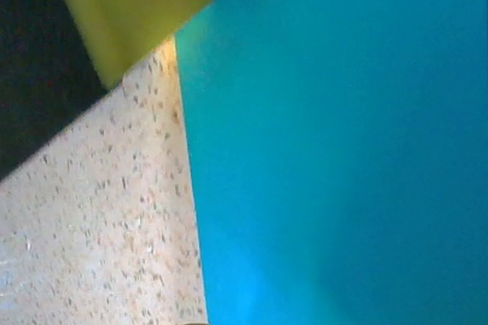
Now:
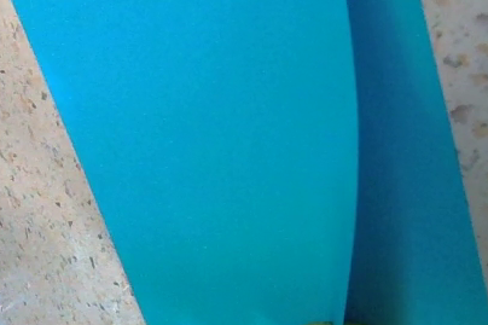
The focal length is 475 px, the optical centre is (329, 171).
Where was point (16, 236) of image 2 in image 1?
[58, 170]
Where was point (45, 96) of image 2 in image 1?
hidden
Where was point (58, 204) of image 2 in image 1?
[102, 132]
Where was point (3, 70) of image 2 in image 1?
hidden
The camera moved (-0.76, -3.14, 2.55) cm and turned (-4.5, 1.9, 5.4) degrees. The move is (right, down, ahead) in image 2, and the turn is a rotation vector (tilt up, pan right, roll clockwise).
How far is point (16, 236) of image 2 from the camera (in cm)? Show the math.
Match in image 1: (58, 170)
Lens distortion: small
Corrected for the turn = (58, 170) rotated by (4.5, -1.9, -5.4) degrees = (36, 159)
Disparity in y = 159 - 236 = -77 px
Pixels from centre = 159 - 171 = -12 px
Depth = (focal length × move down - pixels from centre × move ahead) / disparity = (475 × (-3.14) - (-12) × 2.55) / (-77) = (-1491.5 - (-30.6)) / (-77) = -1460.9 / (-77) = 19.0 cm
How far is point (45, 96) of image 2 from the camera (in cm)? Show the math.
Match in image 1: hidden, so can't triangulate
Depth by eye ≈ 13.4 cm
